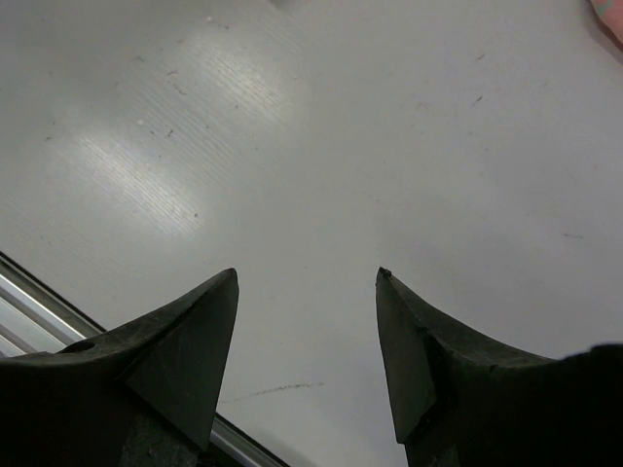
Q1. Where along the depth axis is the spot at pixel (316, 140), counting from the camera?
A1. 336 mm

Q2. From this vantage point, how far off is the spot at pixel (525, 69)?
A2. 331 mm

Q3. From this vantage point, how far off is the spot at pixel (477, 271)?
A3. 346 mm

Q4. distance from camera to the spot at pixel (132, 250)?
A4. 345 mm

Q5. Please tell me the depth of the spot at pixel (429, 269) as seen from the camera.
A5. 346 mm

Q6. Is the spot at pixel (216, 430) less than 280 mm away from where the picture was taken?
A6. no

Q7. what is distance between the spot at pixel (145, 172) and the spot at pixel (525, 69)
A7. 346 mm

Q8. Find the real distance, not the image one, between the spot at pixel (429, 269) and the spot at pixel (316, 140).
A8. 154 mm

